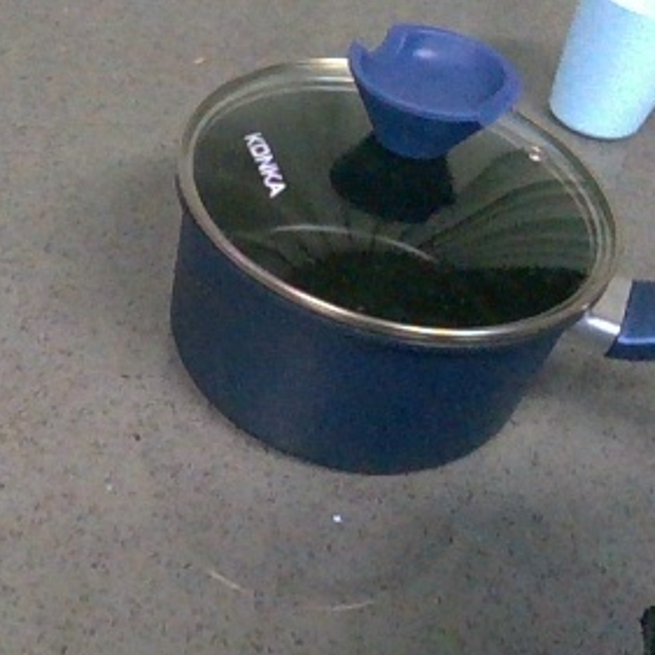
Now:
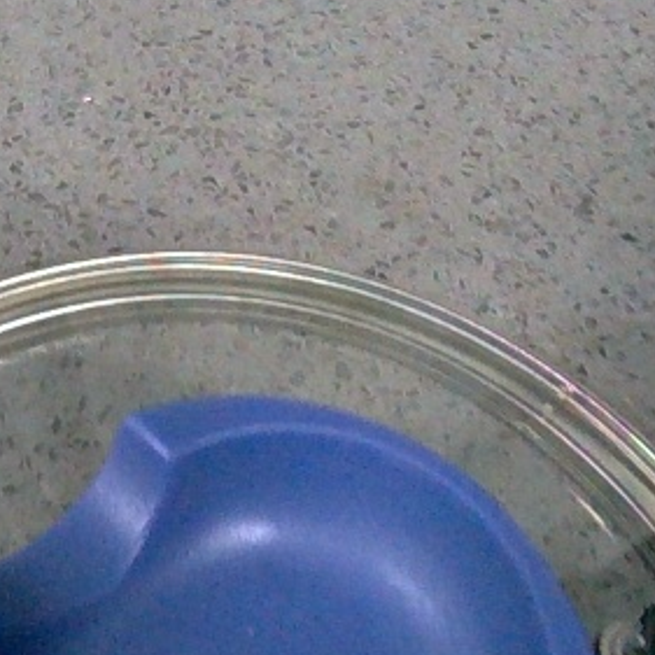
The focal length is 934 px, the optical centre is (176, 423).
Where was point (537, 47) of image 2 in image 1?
[24, 184]
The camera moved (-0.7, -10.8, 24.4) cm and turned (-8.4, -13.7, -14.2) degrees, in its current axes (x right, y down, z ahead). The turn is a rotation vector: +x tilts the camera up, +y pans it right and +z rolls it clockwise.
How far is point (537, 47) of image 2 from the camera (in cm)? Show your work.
Same point in image 1: (24, 184)
Lens distortion: small
Corrected for the turn = (24, 184) rotated by (8.4, 13.7, 14.2) degrees = (329, 29)
Shift in x = 329 - 537 = -208 px
Pixels from centre = 329 - 176 = 153 px
Depth = (focal length × move right - pixels from centre × move ahead) / shift = (934 × (-0.7) - 153 × 24.4) / (-208) = (-653.8 - 3733.2) / (-208) = -4387 / (-208) = 21.1 cm
